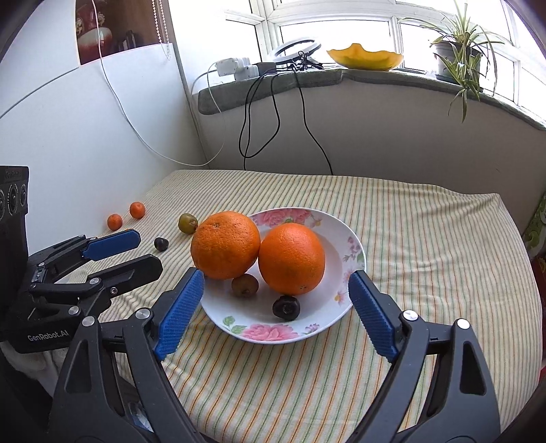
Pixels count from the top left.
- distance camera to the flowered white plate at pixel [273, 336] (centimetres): 15.2
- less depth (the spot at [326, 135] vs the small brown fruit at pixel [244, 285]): small brown fruit at pixel [244, 285]
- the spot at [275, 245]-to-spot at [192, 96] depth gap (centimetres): 35.9
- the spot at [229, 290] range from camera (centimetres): 21.2
